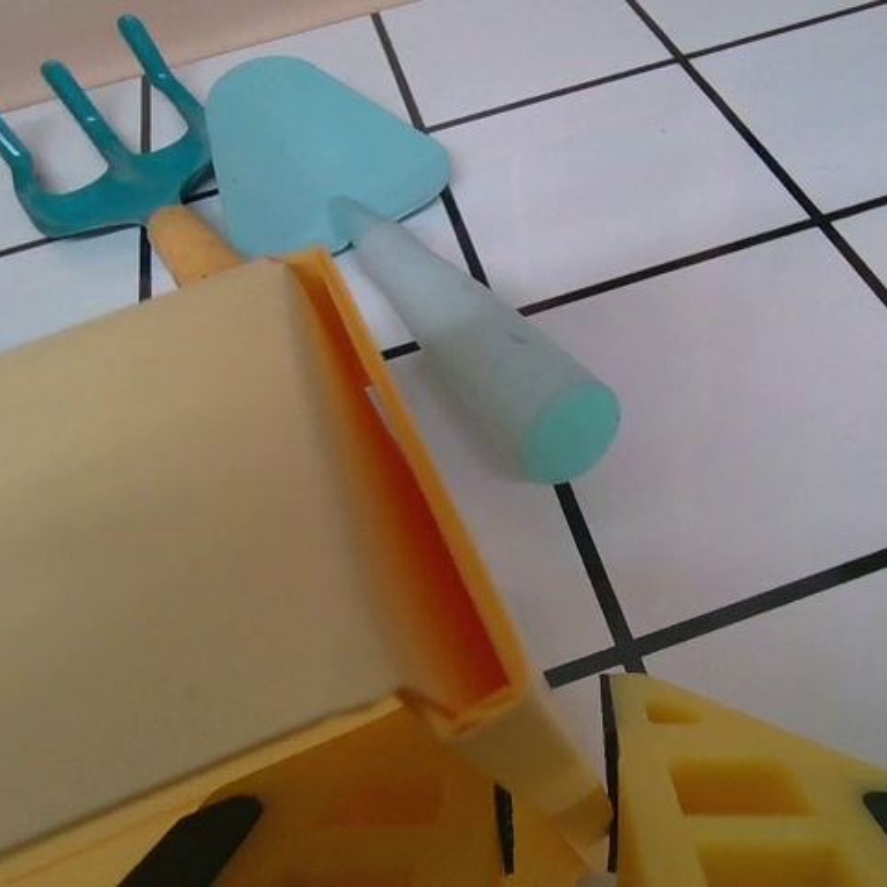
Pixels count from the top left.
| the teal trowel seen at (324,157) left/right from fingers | left 7.5 centimetres |
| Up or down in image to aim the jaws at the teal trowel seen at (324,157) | up |
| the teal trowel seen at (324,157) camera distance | 23.8 centimetres |
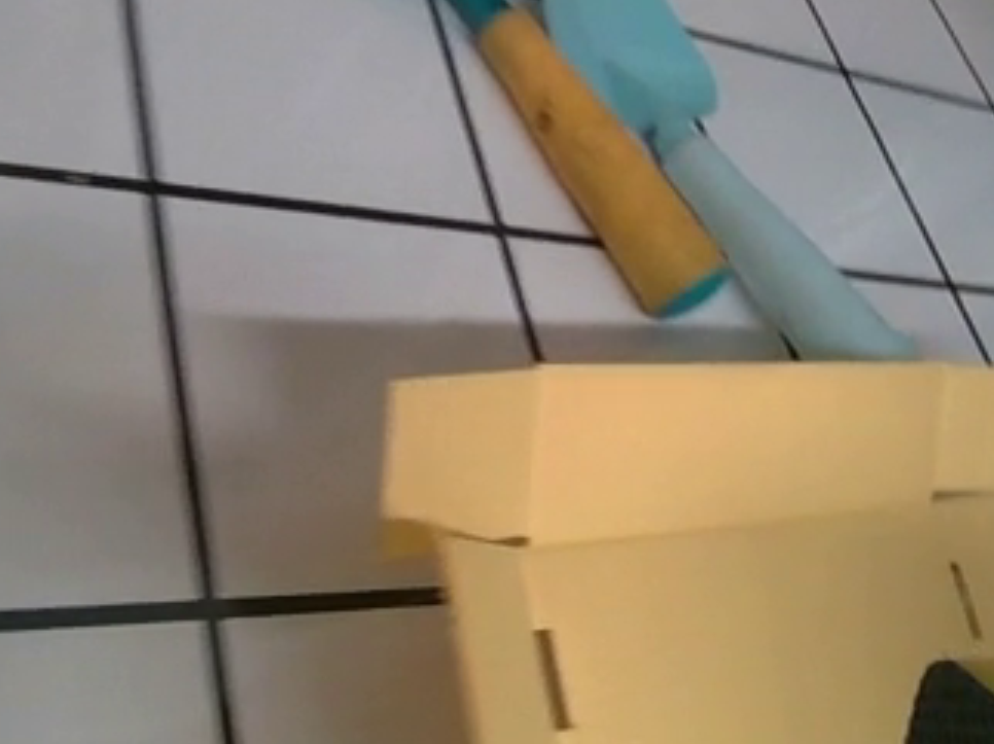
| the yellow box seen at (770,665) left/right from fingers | right 8.6 centimetres |
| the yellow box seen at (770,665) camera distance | 28.1 centimetres |
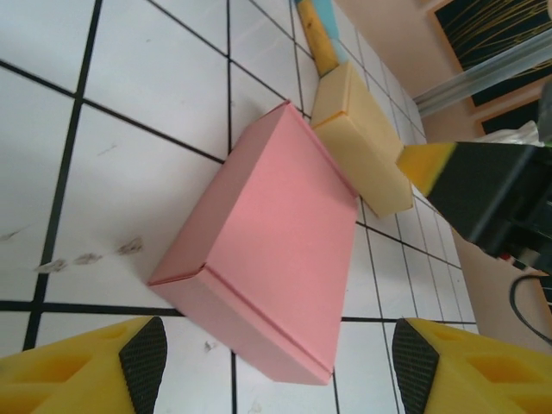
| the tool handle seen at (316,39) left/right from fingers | right 4.7 centimetres |
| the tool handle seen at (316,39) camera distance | 40.2 centimetres |
